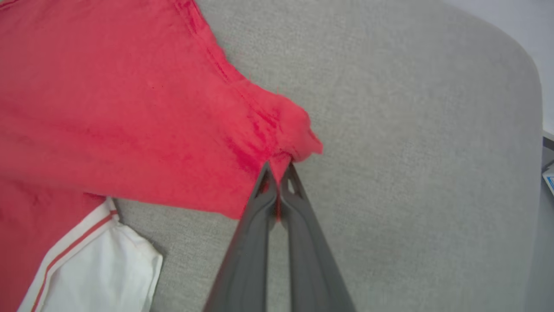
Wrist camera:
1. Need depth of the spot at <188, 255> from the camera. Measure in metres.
About 0.166 metres.
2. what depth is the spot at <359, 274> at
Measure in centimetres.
It's roughly 17.3 centimetres from the lens.
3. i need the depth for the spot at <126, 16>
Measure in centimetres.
Approximately 19.4 centimetres.
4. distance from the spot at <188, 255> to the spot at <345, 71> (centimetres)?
Best guess: 21.4 centimetres.
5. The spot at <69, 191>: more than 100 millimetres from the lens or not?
Yep.
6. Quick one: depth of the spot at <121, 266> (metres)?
Roughly 0.157 metres from the viewpoint.
